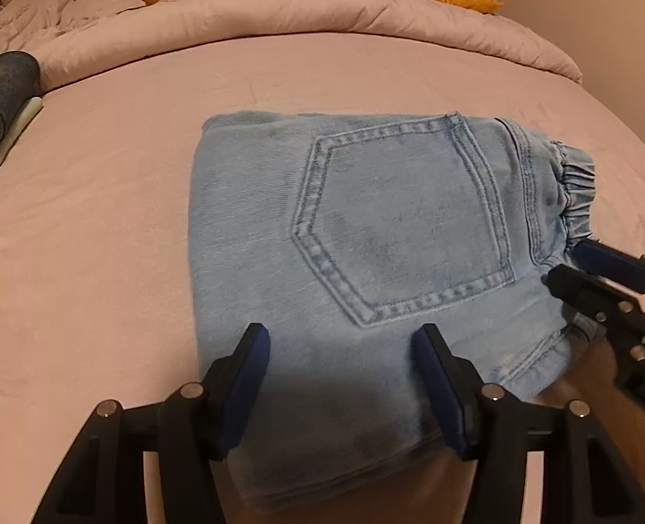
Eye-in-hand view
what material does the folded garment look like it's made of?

It looks like it's made of denim.

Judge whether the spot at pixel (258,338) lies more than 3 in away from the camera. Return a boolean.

True

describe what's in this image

A folded pair of light blue jeans or shorts with a back pocket showing lies on a pink bed, with black gripper fingers reaching in from the bottom and right edges.

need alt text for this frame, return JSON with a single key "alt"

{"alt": "Folded light blue denim garment on a pink bed with black robot gripper fingers in the foreground"}

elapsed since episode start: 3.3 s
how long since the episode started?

3.3 s

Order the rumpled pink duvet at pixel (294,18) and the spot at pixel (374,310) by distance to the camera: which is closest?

The spot at pixel (374,310).

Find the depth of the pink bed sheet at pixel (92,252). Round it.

Approx. 6 in.

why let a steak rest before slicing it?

Resting helps the meat hold on to more of its juices when it's cut.

